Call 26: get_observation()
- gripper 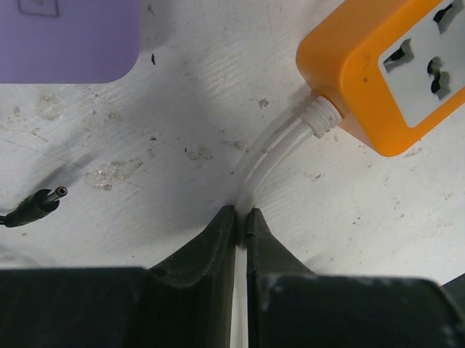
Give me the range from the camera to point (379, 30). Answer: 0.088 m
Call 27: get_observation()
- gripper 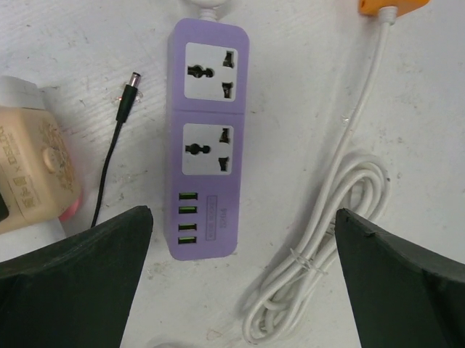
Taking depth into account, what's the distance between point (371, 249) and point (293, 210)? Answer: 0.171 m
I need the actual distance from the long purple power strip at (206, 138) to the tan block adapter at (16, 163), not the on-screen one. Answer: 0.103 m
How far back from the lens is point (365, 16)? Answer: 0.259 m
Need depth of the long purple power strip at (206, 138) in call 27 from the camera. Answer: 0.208 m
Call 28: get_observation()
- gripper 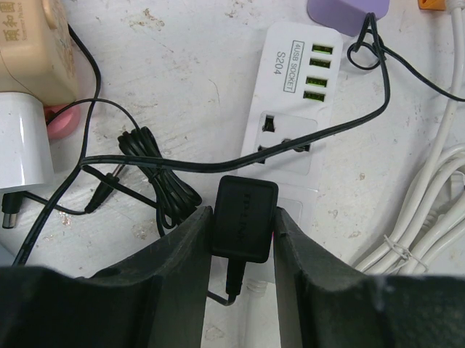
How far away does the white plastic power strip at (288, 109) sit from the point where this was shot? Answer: 0.210 m
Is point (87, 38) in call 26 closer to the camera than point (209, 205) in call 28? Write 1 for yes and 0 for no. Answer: 1
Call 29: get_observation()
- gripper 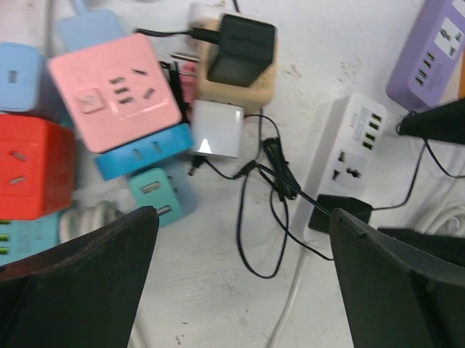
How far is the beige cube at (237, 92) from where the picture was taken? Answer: 0.234 m
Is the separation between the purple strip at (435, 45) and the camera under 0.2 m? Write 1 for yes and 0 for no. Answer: 0
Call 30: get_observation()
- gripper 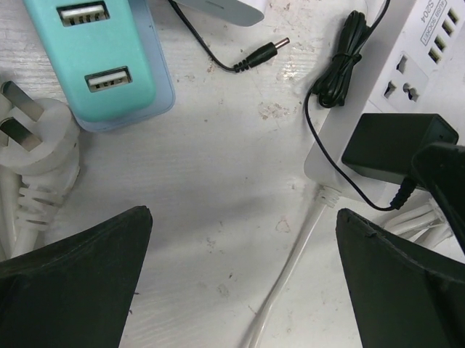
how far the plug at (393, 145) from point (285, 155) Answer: 0.070 m
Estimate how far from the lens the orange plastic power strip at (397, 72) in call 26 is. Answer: 0.096 m
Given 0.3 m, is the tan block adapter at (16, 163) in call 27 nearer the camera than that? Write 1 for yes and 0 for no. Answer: 1
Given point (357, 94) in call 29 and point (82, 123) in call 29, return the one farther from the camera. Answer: Point (357, 94) in call 29
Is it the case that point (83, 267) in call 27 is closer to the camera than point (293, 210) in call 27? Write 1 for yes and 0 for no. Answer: 1
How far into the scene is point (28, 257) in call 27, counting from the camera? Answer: 0.089 m
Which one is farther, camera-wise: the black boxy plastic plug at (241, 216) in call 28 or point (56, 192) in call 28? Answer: Point (56, 192) in call 28
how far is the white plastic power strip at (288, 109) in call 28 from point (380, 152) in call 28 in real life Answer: 0.089 m
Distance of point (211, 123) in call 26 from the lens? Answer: 0.126 m
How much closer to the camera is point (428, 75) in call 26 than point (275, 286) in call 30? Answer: 0.127 m
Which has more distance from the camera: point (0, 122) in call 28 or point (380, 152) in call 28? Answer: Point (380, 152) in call 28
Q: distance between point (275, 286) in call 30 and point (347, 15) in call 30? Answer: 0.197 m
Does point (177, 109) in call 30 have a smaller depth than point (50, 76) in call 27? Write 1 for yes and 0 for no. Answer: 1
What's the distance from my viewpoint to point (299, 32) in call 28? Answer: 0.218 m
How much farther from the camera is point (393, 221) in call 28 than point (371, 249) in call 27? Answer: 0.139 m
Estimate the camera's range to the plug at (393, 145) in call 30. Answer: 0.160 m
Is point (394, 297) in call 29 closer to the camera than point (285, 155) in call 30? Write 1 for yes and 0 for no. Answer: 1
